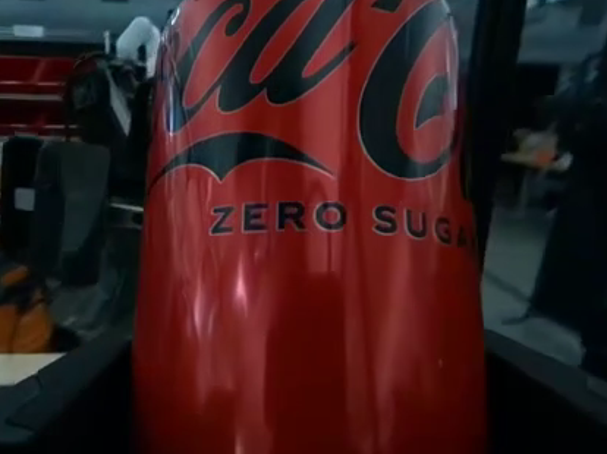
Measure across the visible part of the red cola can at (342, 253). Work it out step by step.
True span ≈ 5.8 cm
Opposite edges: (142, 253), (475, 253)
Apparent span = 475 - 142 = 333 px
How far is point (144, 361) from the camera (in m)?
0.080
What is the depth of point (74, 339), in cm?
228.4
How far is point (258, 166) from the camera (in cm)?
7.5
